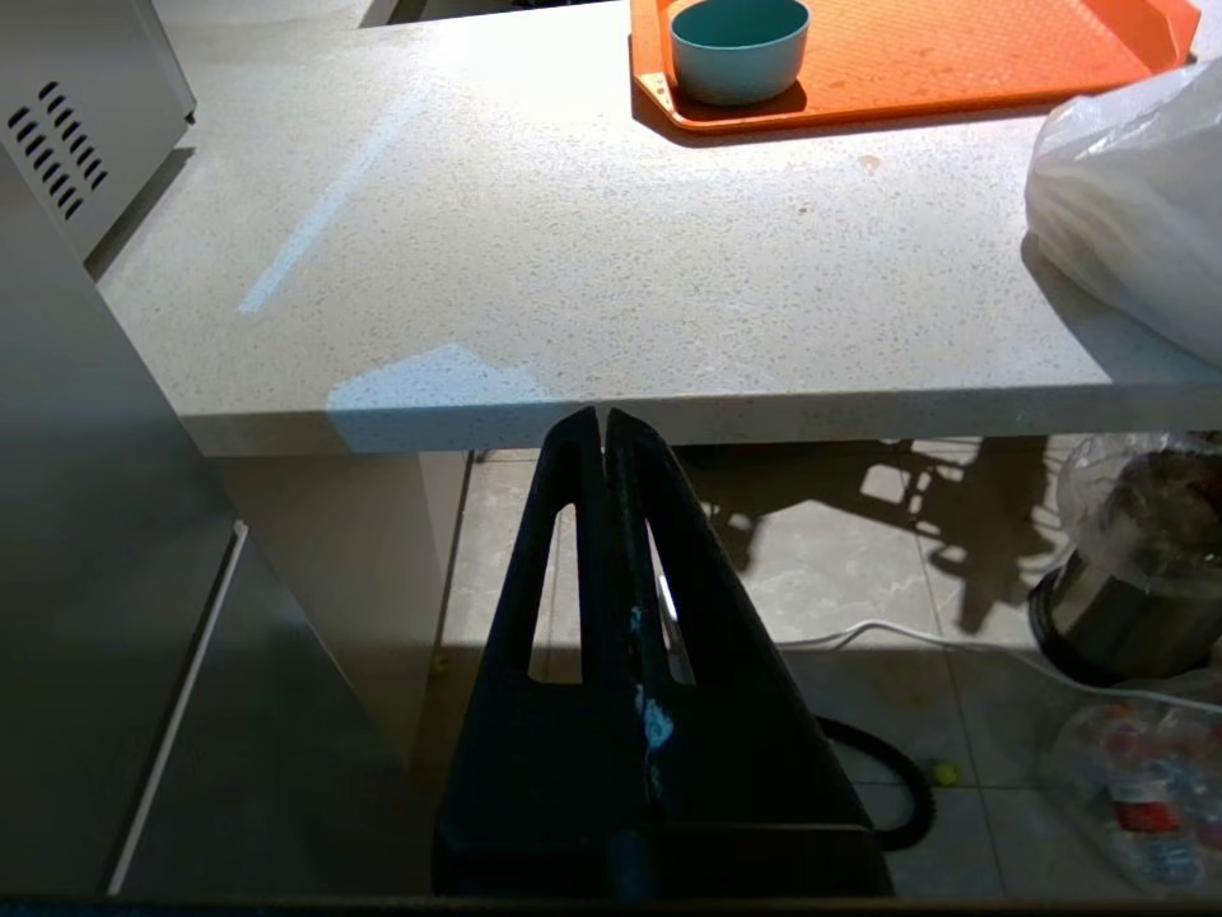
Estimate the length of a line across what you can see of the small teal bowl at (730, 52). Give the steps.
True size ≈ 9.9 cm
Endpoints: (672, 52), (802, 52)
Apparent size = 802 − 672 = 130 px
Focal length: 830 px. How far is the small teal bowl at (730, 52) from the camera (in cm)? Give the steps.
Depth = focal length × true size / apparent size = 830 × 9.9 / 130 = 63.2 cm
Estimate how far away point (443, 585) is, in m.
1.313
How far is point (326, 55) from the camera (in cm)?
84.9
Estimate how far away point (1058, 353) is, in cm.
44.8
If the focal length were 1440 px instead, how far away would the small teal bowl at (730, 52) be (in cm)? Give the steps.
Depth = focal length × true size / apparent size = 1440 × 9.9 / 130 = 109.7 cm
